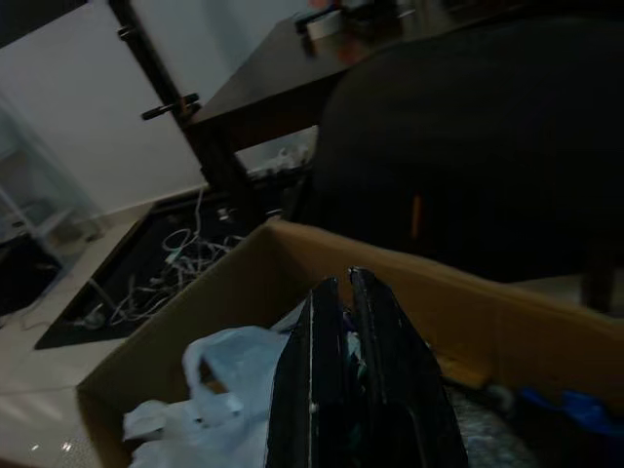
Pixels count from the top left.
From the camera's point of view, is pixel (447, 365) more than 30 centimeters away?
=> Yep
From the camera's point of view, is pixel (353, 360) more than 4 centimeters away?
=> Yep
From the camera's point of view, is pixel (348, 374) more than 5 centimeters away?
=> Yep
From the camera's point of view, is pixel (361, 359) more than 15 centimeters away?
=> Nope
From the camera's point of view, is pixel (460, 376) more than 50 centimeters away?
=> Nope
